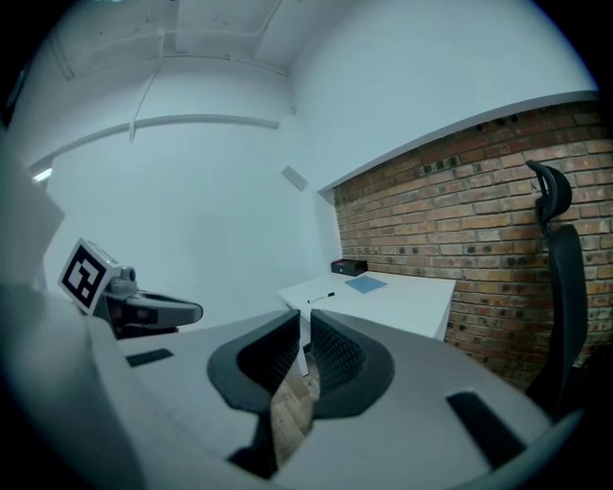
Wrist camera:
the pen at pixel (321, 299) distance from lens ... 0.683 m
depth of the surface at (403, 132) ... 0.498 m
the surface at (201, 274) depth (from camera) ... 0.805 m
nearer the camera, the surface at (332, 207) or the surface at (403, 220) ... the surface at (403, 220)
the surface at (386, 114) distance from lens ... 0.533 m
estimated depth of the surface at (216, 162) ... 0.879 m
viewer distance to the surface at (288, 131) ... 1.109 m
